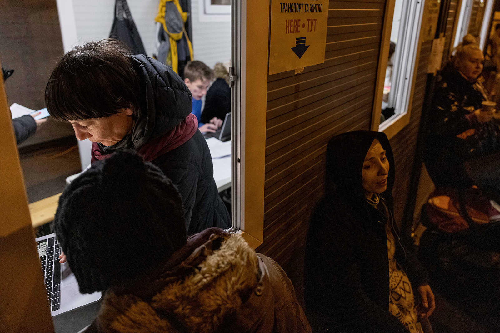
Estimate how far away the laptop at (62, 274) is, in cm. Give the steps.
Opposite edges: (52, 233), (73, 309)
Physical size ≈ 25.9 cm
Size in the image = √((73 - 52)² + (309 - 233)²) = 79 px
Focal length ≈ 350 px
Distance from the camera = focal length × physical size / size in the image = 350 × 25.9 / 79 = 114.7 cm
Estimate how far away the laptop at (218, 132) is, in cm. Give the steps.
Opposite edges: (204, 136), (230, 112)
Physical size ≈ 33.9 cm
Size in the image = √((230 - 204)² + (136 - 112)²) = 35 px
Distance from the camera = focal length × physical size / size in the image = 350 × 33.9 / 35 = 339.0 cm
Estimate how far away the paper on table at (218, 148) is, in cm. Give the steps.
Opposite edges: (206, 141), (230, 141)
Physical size ≈ 22.4 cm
Size in the image = 230 - 206 = 24 px
Distance from the camera = focal length × physical size / size in the image = 350 × 22.4 / 24 = 326.7 cm
